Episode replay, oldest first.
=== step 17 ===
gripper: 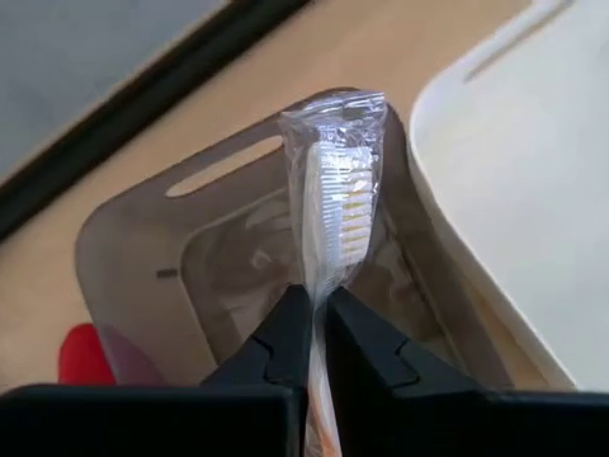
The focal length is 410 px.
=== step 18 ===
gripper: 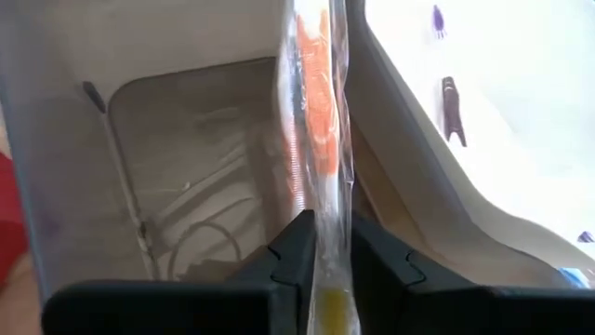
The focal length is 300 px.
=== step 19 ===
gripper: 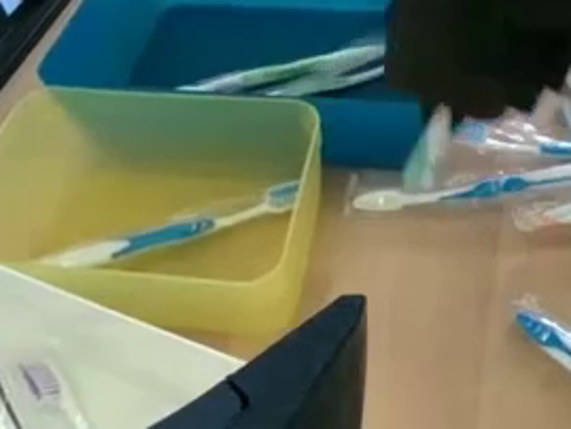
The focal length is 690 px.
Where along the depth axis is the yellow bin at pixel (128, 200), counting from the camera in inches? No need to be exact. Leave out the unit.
18
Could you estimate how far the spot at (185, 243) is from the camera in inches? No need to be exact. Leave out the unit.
17
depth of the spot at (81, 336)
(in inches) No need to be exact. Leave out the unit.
15
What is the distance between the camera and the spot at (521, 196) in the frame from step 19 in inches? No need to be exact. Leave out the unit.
16
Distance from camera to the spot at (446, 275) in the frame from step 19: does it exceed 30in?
No.
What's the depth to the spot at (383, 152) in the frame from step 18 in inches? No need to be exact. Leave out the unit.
7
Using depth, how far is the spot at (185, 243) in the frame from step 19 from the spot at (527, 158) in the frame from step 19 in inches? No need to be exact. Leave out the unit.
9
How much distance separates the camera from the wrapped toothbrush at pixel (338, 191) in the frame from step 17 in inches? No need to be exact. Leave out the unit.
4
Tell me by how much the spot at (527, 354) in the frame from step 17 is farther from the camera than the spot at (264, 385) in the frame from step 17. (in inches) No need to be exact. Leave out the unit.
6
